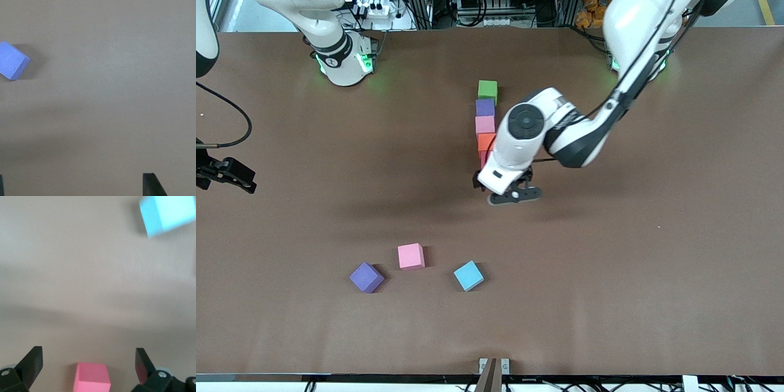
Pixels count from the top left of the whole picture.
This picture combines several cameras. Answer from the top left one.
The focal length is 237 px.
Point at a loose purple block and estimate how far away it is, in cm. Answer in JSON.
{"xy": [9, 60], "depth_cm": 49.0}
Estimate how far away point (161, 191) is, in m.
0.124
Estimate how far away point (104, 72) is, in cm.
55.5
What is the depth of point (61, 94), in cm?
55.6
